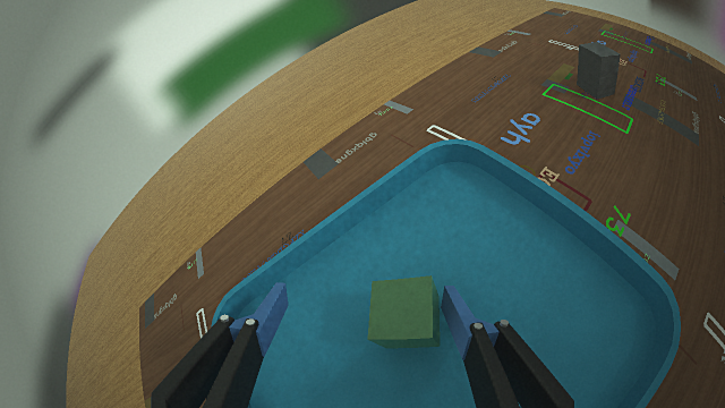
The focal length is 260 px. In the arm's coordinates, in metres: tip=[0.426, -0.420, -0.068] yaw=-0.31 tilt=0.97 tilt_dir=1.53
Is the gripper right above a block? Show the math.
Block: at (597, 69)
Spot straight below the gripper: (380, 312)
Gap right in the picture: about 0.293 m
Gap up in the picture: about 0.196 m
Picture right, in the arm's axes = (cos(yaw), sin(yaw)) = (cos(-0.31), sin(-0.31)) = (0.952, -0.305)
Picture up, in the arm's axes = (-sin(yaw), cos(yaw)) = (0.305, 0.952)
Move = gap right * picture right + gap up * picture up = 0.293 * (0.952, -0.305) + 0.196 * (0.305, 0.952) = (0.339, 0.097) m
Target = tip + move = (0.426, -0.420) + (0.339, 0.097) = (0.765, -0.323) m
Distance to move = sqrt(0.339^2 + 0.097^2) = 0.353 m
Lined up (within 0.02 m)? 0.353 >= 0.02, so no
